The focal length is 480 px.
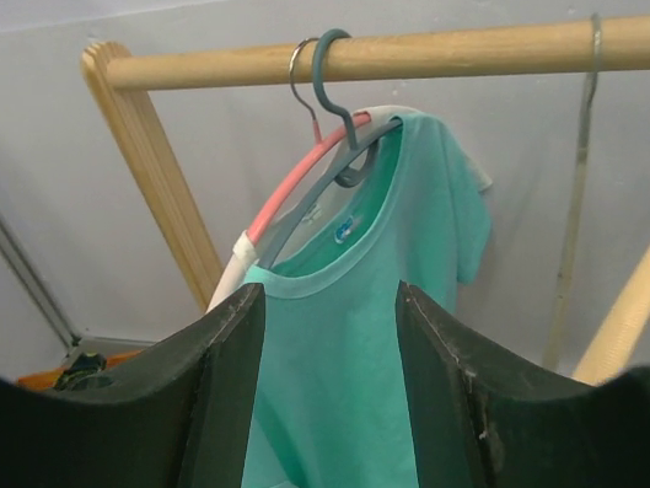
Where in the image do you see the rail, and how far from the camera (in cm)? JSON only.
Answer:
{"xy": [466, 52], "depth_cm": 28.1}

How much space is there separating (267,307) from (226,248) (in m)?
0.50

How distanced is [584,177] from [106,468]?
2.007ft

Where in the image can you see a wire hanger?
(583, 181)

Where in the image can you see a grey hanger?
(348, 129)

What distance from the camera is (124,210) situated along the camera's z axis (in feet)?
2.61

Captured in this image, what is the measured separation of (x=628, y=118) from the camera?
50.9 centimetres

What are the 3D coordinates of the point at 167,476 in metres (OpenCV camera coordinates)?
(-0.022, 0.032, 0.067)

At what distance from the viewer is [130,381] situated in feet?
0.24

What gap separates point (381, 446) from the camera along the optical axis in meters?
0.45

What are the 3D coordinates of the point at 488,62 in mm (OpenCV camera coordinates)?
(96, -107, 279)

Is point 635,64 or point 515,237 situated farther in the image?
point 515,237

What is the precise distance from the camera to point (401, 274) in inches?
16.76

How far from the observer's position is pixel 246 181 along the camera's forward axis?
27.53 inches

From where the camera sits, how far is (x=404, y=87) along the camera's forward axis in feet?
1.83

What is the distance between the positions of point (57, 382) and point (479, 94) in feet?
2.70

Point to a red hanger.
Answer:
(290, 181)

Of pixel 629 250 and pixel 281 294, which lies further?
pixel 629 250

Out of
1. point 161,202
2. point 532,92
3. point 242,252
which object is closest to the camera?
point 242,252

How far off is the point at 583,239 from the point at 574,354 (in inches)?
8.54

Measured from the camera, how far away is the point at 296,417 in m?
0.35
